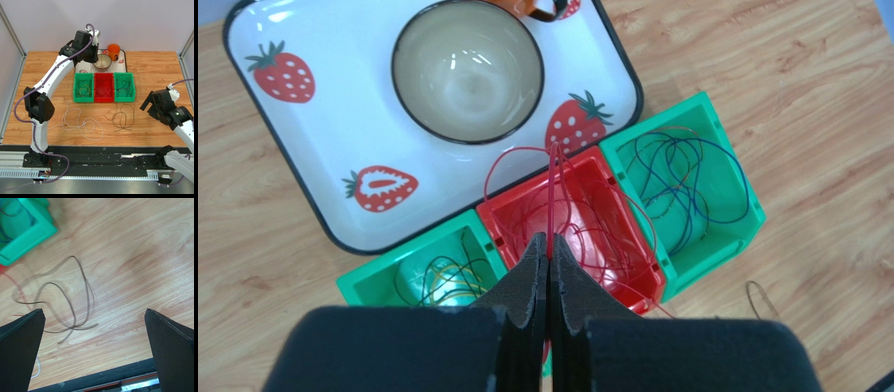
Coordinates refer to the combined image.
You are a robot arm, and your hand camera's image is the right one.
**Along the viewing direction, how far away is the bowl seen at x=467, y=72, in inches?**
14.0 in

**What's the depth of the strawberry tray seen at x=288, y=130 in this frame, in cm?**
33.0 cm

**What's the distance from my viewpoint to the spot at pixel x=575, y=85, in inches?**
15.4 in

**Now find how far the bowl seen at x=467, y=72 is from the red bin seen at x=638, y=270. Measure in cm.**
26.0 cm

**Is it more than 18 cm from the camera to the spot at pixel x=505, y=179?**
yes

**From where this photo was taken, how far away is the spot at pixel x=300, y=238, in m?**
0.338 m

